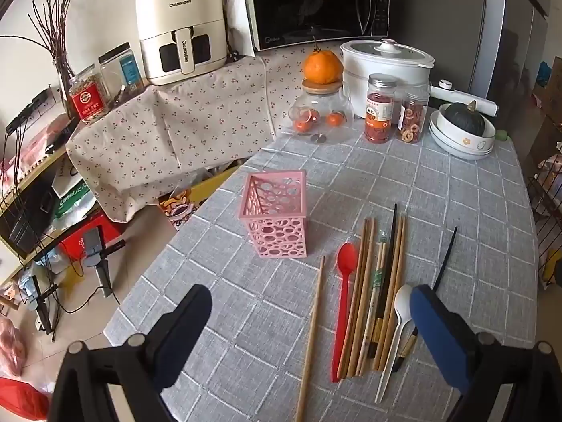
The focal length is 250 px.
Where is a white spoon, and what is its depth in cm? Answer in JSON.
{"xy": [401, 300], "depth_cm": 28.8}
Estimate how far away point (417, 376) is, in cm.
23.2
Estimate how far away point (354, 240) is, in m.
0.36
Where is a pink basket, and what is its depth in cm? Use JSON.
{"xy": [275, 229], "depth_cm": 29.2}
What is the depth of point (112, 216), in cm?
54.6
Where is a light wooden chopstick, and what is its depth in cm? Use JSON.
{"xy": [357, 341], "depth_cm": 26.5}
